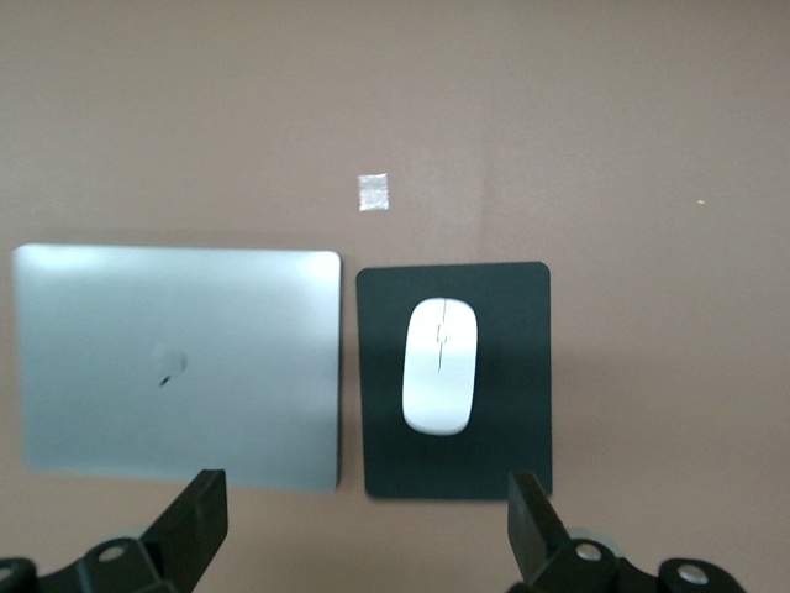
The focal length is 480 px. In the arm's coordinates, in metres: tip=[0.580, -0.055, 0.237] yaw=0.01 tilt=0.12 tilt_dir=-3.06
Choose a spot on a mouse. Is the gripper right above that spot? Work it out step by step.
Mouse: at (440, 363)
Going straight down, the gripper lands at: (420, 347)
Error right in the image: about 0.017 m
Error up in the image: about -0.014 m
Image right, in the arm's axes = (cos(yaw), sin(yaw)) = (cos(0.01), sin(0.01)) = (1.000, 0.010)
Image up, in the arm's axes = (-sin(yaw), cos(yaw)) = (-0.010, 1.000)
Move = error right * image right + error up * image up = 0.017 * (1.000, 0.010) + (-0.014) * (-0.010, 1.000) = (0.017, -0.014) m
Goal = tip + move = (0.580, -0.055) + (0.017, -0.014) = (0.597, -0.069) m
Length of the move = sqrt(0.017^2 + (-0.014)^2) = 0.022 m
Lined up (within 0.02 m)? 0.022 >= 0.02, so no
